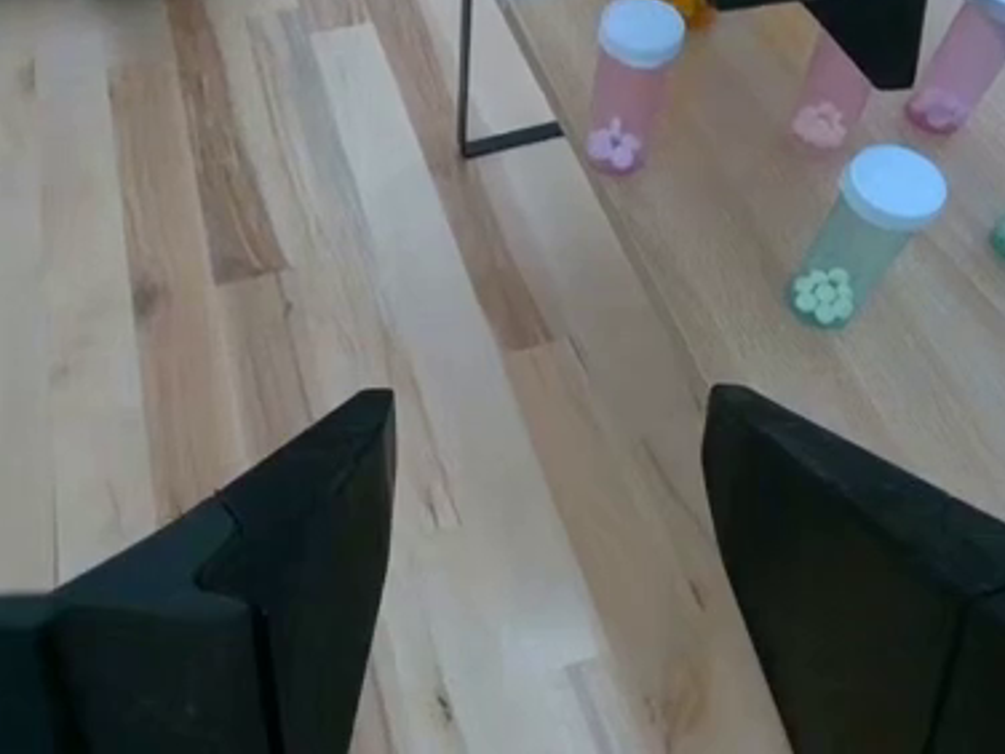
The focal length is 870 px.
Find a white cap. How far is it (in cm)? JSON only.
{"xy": [891, 180], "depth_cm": 23.9}
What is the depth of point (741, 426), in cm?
9.1
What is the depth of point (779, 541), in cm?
8.4
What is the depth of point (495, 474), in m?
0.41
